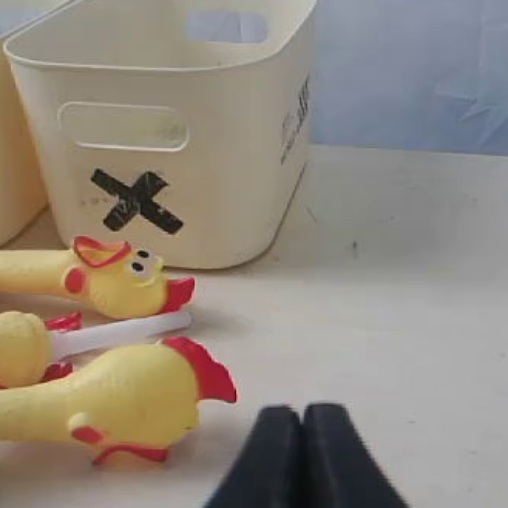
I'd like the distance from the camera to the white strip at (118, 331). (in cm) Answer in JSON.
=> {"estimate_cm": 43.2}
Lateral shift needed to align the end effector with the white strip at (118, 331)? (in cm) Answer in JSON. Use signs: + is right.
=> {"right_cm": -10.0}
